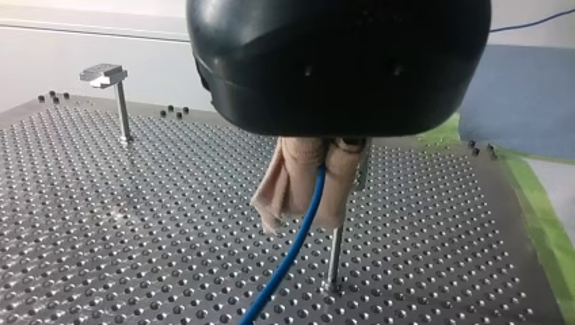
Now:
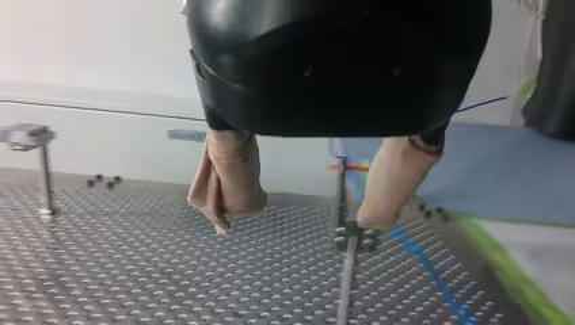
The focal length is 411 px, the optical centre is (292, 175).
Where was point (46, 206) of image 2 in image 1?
[123, 133]
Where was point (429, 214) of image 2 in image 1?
[478, 152]
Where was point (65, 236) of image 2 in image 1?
[138, 160]
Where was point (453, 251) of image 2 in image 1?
[487, 190]
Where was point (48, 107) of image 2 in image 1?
[131, 38]
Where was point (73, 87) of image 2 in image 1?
[154, 17]
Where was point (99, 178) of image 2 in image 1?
[171, 108]
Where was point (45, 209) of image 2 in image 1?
[122, 136]
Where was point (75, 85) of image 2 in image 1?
[155, 15]
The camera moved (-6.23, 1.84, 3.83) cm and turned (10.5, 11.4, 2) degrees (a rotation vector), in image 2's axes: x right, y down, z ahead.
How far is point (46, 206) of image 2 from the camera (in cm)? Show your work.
In image 1: (123, 133)
Lens distortion: small
Without the rotation = (123, 133) rotated by (-10.5, -11.4, -2) degrees = (17, 216)
Disparity in x = 17 − 46 = -29 px
Pixels from centre = 17 − 292 = -275 px
Depth = (focal length × move right − pixels from centre × move ahead) / disparity = (411 × (-6.23) − (-275) × 3.83) / (-29) = (-2560.53 − (-1053.25)) / (-29) = -1507.28 / (-29) = 52.0 cm
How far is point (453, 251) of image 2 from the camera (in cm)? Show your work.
In image 1: (487, 190)
Lens distortion: small
Without the rotation = (487, 190) rotated by (-10.5, -11.4, -2) degrees = (399, 258)
Disparity in x = 399 − 453 = -54 px
Pixels from centre = 399 − 292 = 107 px
Depth = (focal length × move right − pixels from centre × move ahead) / disparity = (411 × (-6.23) − 107 × 3.83) / (-54) = (-2560.53 − 409.81) / (-54) = -2970.34 / (-54) = 55.0 cm
